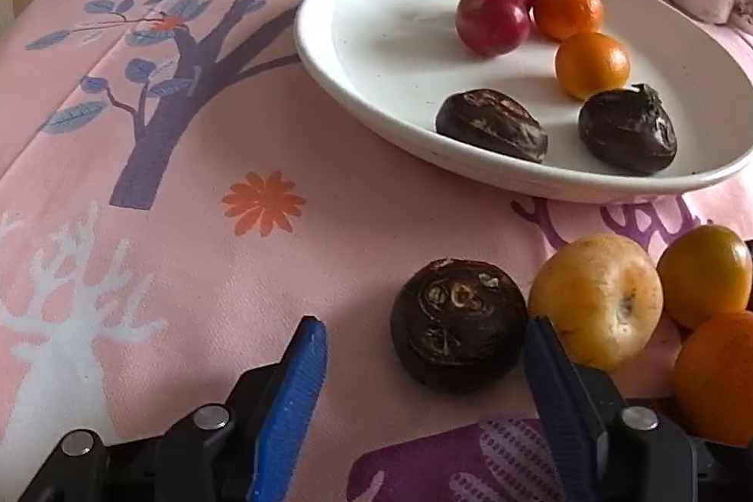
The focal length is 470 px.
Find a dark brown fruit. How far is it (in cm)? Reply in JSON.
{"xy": [458, 332], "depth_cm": 12.5}
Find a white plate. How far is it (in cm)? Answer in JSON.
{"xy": [370, 69], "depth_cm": 23.2}
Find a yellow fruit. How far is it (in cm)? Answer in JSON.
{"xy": [597, 298], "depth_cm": 11.9}
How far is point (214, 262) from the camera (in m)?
0.156
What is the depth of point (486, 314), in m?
0.128
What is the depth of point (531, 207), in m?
0.184
